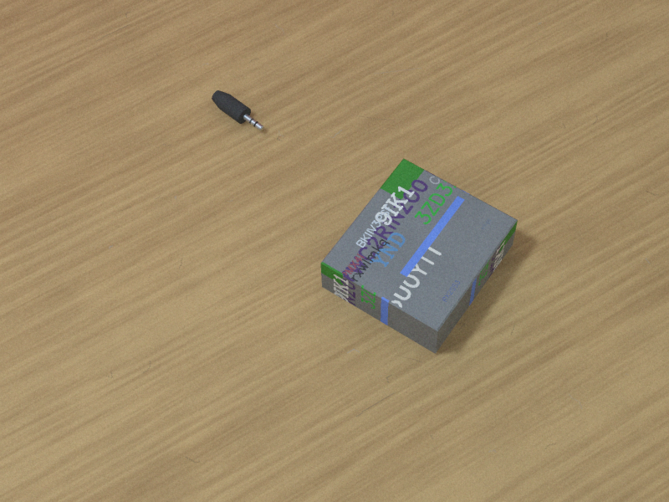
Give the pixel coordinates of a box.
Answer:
[418,254]

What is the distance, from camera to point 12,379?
0.643 meters

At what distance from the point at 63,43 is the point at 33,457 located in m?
0.264

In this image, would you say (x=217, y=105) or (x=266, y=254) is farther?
(x=217, y=105)

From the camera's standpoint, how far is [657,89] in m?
0.730

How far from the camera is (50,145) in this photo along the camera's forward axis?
2.353ft

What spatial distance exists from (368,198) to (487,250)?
83 millimetres

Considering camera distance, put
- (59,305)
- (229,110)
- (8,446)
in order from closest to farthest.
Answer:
(8,446)
(59,305)
(229,110)

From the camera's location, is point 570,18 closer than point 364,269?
No

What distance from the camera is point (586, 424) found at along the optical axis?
24.57 inches

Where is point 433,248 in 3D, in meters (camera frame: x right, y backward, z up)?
(0.051, -0.647, 0.002)

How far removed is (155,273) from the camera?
2.208 feet

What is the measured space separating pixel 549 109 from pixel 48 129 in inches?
11.34

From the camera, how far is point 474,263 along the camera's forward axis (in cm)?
64.1

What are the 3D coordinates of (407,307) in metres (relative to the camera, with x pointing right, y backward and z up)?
(0.037, -0.629, -0.028)

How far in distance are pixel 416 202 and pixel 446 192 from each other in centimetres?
1.7

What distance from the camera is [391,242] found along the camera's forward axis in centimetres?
64.9

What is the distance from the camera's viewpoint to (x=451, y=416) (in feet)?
2.059
